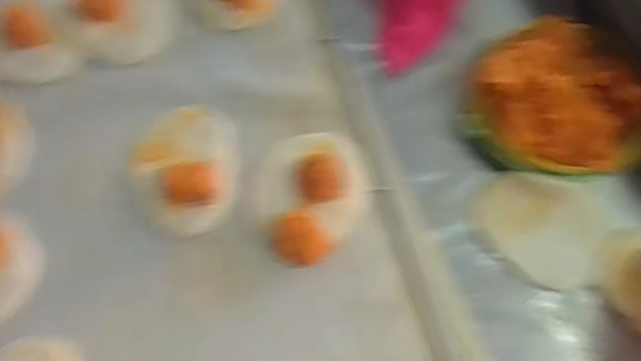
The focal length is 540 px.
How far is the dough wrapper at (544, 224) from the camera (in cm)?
40.9
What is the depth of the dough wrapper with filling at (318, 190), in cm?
41.5
